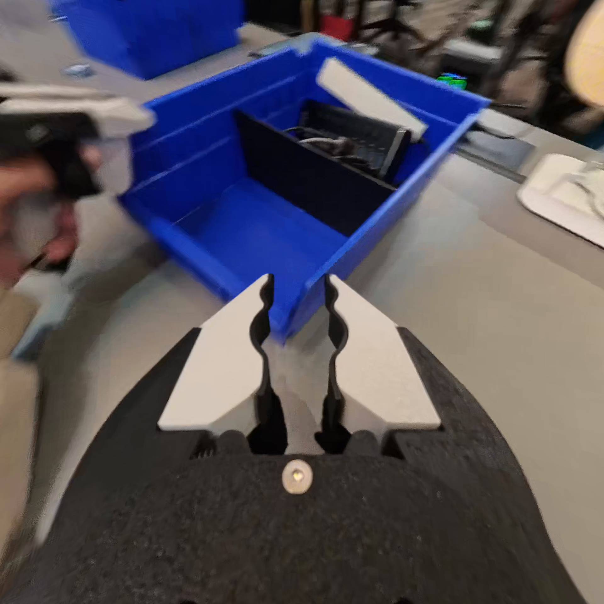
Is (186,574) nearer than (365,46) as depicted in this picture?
Yes

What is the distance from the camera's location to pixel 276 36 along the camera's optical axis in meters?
0.607

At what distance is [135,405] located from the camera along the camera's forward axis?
0.220 ft

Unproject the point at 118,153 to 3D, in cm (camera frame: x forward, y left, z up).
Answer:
(18.9, 13.7, 11.1)

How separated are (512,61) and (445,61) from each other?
7.139 feet

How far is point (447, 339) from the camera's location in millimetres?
230

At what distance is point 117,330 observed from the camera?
8.61 inches

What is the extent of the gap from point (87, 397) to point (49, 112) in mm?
187

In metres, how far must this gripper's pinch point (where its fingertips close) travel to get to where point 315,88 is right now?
0.308

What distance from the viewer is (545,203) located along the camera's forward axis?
0.325 meters

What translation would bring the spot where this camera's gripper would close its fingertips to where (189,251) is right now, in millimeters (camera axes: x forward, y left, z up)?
(47, 88, 25)

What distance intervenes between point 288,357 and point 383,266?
13.9 cm

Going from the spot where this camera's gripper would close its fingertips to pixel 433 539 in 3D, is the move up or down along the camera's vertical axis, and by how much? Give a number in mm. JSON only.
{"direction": "down", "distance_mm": 54}

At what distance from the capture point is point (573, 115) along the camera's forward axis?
1.449m

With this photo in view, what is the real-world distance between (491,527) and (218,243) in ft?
0.907

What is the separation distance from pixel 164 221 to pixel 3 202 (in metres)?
0.089

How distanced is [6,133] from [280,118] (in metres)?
0.264

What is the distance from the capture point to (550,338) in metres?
0.236

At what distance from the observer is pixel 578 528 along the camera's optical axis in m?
0.168

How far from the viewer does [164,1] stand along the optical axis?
42.5 cm

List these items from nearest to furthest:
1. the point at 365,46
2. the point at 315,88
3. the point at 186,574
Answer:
the point at 186,574, the point at 315,88, the point at 365,46

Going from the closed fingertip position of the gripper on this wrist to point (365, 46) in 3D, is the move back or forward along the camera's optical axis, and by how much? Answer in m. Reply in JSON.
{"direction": "forward", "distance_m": 0.332}

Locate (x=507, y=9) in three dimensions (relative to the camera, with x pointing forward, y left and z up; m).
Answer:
(1.537, -1.249, 1.775)

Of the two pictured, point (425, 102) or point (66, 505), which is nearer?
point (66, 505)

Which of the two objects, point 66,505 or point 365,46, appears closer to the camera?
point 66,505

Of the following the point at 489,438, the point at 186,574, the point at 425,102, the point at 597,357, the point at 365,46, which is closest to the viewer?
the point at 186,574

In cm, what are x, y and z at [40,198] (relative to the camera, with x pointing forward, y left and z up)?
(17.1, 17.7, 7.0)
